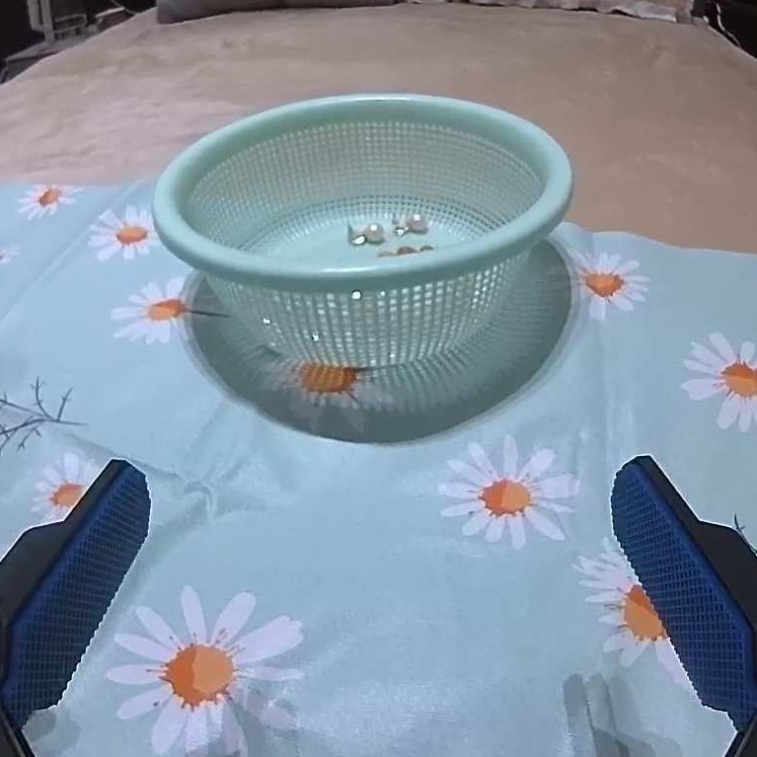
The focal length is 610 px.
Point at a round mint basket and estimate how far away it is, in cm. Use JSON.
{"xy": [262, 205], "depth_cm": 37.5}
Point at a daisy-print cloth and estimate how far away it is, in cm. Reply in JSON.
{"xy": [404, 637], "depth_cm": 17.6}
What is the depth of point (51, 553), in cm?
7.8
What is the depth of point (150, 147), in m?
0.531
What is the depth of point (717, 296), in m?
0.300
